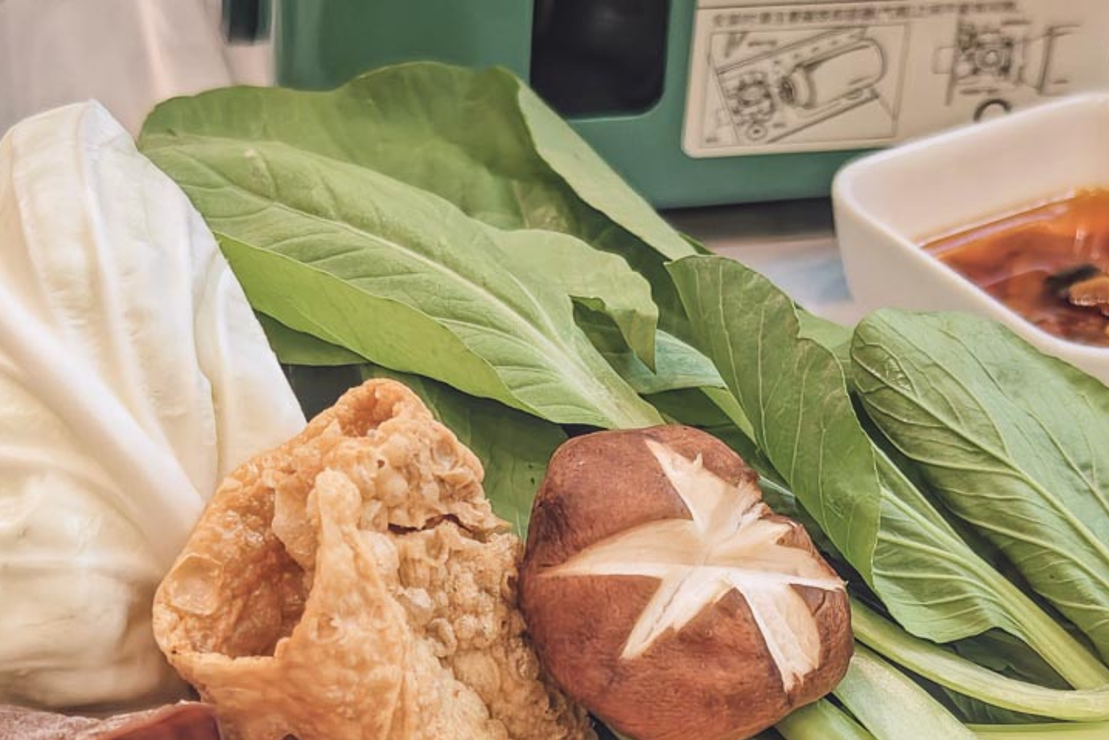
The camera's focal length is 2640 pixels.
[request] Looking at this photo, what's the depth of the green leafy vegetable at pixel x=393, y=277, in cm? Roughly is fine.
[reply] approximately 43 centimetres
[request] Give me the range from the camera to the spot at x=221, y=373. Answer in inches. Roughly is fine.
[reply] approximately 16 inches
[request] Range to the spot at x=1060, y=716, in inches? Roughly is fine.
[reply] approximately 16 inches
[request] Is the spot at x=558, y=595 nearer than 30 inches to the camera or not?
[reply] yes
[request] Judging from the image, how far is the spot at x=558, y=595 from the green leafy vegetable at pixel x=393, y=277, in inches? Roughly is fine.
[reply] approximately 3 inches
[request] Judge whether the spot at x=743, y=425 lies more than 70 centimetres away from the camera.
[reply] no
